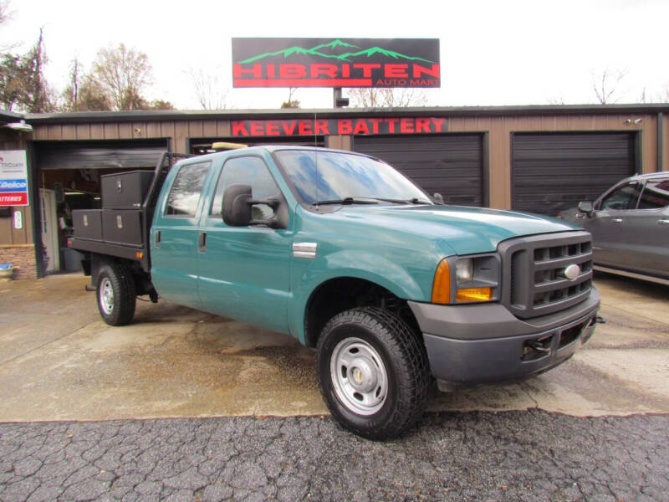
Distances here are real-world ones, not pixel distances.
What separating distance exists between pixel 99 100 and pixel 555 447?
3295cm

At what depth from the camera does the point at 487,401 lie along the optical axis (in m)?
2.93

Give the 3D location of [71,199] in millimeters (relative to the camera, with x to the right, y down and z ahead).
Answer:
(-8266, -1616, 12727)

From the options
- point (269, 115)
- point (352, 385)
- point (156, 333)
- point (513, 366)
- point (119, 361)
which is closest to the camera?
point (513, 366)

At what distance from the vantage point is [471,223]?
90.7 inches

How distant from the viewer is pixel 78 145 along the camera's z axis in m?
9.72

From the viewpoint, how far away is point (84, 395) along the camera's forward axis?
10.2ft

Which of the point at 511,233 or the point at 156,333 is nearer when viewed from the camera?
the point at 511,233

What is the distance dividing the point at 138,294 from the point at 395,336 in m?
4.02

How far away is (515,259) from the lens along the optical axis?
2.19 metres

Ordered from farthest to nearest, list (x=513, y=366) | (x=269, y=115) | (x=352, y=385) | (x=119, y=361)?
1. (x=269, y=115)
2. (x=119, y=361)
3. (x=352, y=385)
4. (x=513, y=366)

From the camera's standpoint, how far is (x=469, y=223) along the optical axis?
2305 mm

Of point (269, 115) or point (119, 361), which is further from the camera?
point (269, 115)

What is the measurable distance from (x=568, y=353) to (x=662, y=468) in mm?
694

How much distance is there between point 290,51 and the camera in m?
10.9

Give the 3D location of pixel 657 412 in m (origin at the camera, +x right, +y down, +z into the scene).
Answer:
(2.18, 1.09, 2.73)

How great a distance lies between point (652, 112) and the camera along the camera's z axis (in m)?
9.70

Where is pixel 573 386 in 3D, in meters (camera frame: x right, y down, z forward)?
(1.84, 1.05, 3.13)

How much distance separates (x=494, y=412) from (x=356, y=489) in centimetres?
123

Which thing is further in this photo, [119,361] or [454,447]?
[119,361]

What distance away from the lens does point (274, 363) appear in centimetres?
373

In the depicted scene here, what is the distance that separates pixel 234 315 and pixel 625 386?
314 cm

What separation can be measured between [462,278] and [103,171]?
14.0 metres
